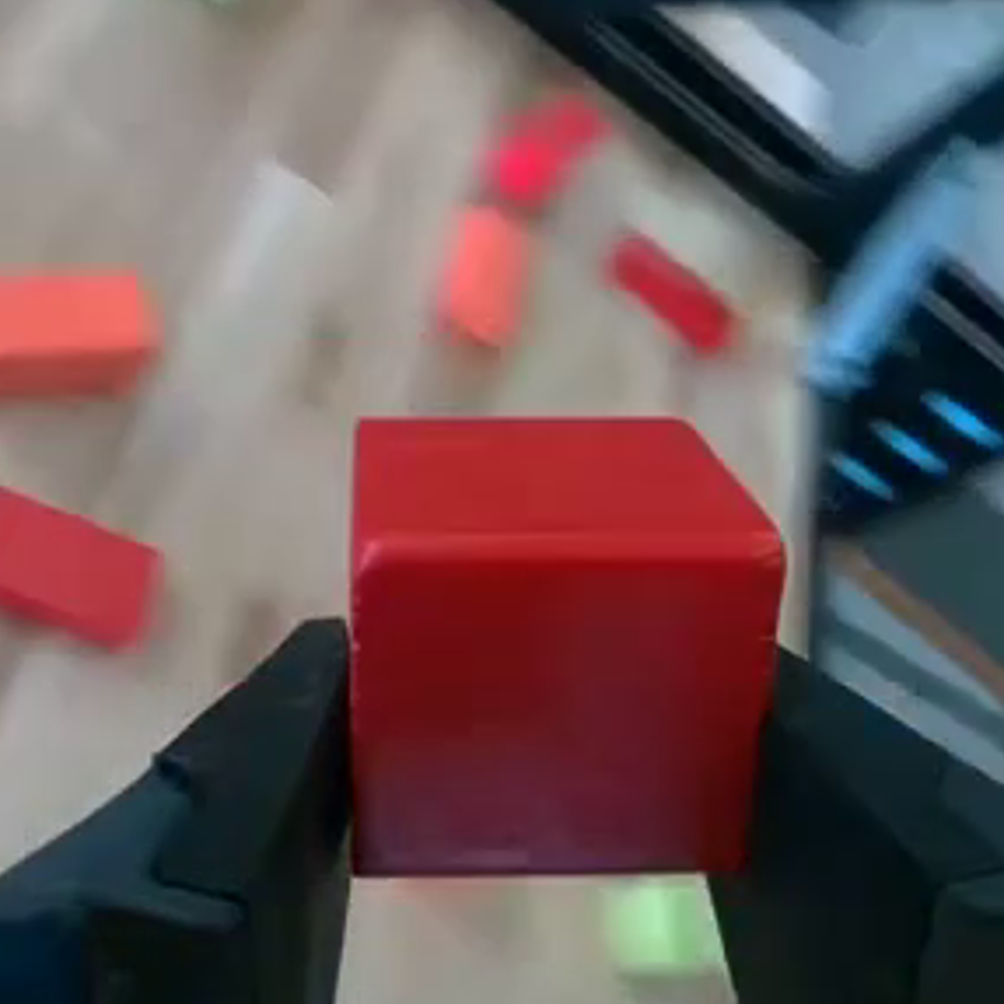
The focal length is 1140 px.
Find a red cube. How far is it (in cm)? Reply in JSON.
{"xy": [568, 543], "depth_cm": 8.1}
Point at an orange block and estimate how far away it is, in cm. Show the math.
Location: (33, 334)
Edge pixels: (36, 275), (47, 393)
Size in the image = sqrt((47 - 36)^2 + (393 - 275)^2) = 119 px
True size: about 3.6 cm
Distance = focal length * true size / size in the image = 1140 * 3.6 / 119 = 34.5 cm
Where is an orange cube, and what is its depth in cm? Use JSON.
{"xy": [491, 250], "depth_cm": 50.8}
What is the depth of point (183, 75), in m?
0.459
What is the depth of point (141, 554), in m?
0.345
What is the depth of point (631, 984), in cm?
40.0
